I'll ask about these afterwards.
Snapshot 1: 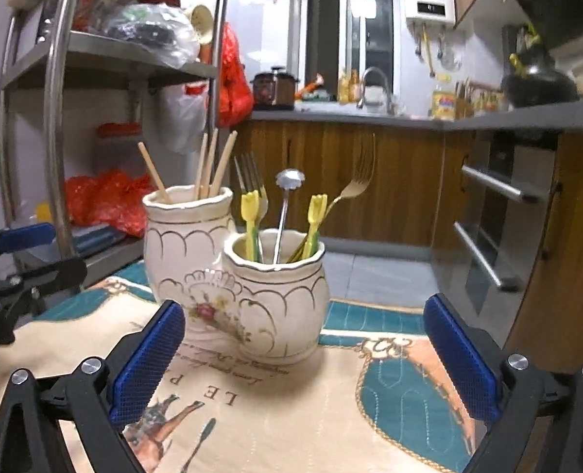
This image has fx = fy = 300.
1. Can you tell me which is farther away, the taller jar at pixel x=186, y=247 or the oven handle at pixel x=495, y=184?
My answer is the oven handle.
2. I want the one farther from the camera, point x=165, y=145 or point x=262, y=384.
The more distant is point x=165, y=145.
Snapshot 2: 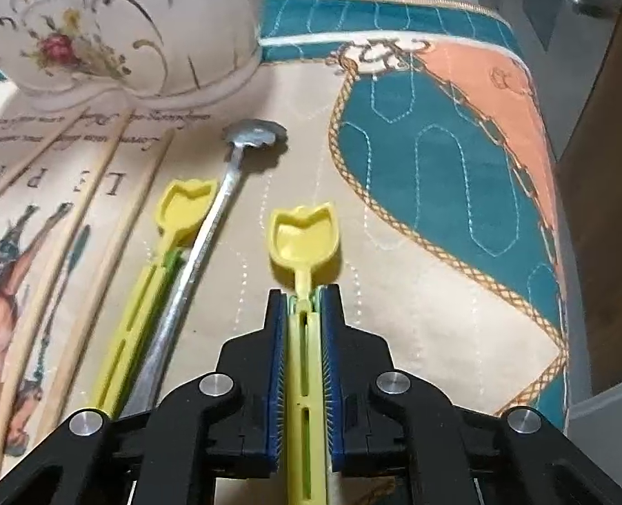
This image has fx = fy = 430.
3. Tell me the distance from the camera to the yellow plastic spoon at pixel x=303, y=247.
Around 140 mm.
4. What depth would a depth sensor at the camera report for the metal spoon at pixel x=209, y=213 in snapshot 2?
151 mm from the camera.
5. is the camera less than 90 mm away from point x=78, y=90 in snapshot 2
no
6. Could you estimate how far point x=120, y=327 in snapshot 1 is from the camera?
263 mm, roughly.
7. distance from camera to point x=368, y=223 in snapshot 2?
It's 149 mm away.
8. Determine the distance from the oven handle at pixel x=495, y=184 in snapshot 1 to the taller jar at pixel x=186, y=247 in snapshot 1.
They're about 715 mm apart.
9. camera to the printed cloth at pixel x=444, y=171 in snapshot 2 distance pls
157 mm from the camera.
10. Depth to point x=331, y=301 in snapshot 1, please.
Looks like 329 mm.
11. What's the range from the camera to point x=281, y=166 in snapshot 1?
I'd say 1632 mm.
